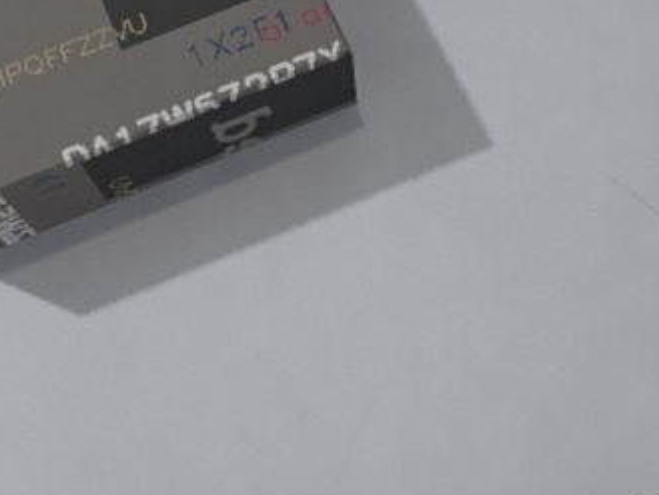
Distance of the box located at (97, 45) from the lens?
The box located at (97, 45) sits about 0.190 m away.
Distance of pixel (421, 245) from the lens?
Pixel (421, 245) sits about 0.195 m away.
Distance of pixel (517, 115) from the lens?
Pixel (517, 115) sits about 0.203 m away.
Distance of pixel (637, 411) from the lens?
Pixel (637, 411) sits about 0.181 m away.
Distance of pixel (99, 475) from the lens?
Pixel (99, 475) sits about 0.184 m away.
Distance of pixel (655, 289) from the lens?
Pixel (655, 289) sits about 0.188 m away.
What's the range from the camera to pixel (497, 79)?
Looks like 0.206 m.
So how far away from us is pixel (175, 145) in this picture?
0.191 m or so.
